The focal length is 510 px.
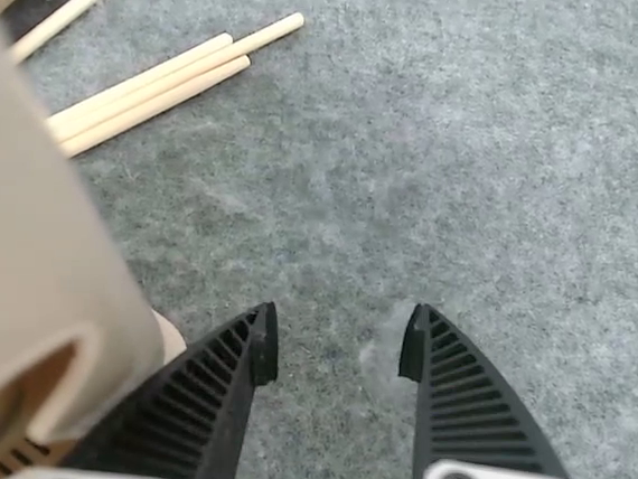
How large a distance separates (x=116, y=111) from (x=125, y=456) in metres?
0.132

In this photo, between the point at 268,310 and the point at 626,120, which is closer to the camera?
the point at 268,310

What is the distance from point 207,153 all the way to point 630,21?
212 mm

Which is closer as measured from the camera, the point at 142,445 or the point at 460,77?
the point at 142,445

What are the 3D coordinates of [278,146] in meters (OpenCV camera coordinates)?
(-0.016, -0.035, 0.192)

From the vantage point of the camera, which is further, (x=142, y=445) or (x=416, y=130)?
(x=416, y=130)

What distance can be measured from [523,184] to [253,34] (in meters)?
0.124

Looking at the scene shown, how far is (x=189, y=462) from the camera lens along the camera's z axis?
0.271 feet

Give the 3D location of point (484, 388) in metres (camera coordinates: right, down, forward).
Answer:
(0.032, 0.029, 0.101)

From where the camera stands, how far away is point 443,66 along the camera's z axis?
218 mm

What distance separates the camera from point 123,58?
0.191m

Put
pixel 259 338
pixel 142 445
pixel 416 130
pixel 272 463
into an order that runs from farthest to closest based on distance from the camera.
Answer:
1. pixel 416 130
2. pixel 272 463
3. pixel 259 338
4. pixel 142 445

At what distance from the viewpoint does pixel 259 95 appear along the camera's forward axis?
0.197 meters

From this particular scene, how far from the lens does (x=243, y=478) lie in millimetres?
155

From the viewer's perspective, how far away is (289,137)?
0.194 m

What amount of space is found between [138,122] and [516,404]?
15.2cm

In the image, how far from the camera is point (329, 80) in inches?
8.07

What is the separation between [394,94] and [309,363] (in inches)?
4.45

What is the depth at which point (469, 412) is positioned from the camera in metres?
0.095

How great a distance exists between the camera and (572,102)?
0.739 ft

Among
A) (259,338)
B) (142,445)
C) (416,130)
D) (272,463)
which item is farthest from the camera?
(416,130)

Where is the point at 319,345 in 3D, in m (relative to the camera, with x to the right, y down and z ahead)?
(0.000, 0.036, 0.172)
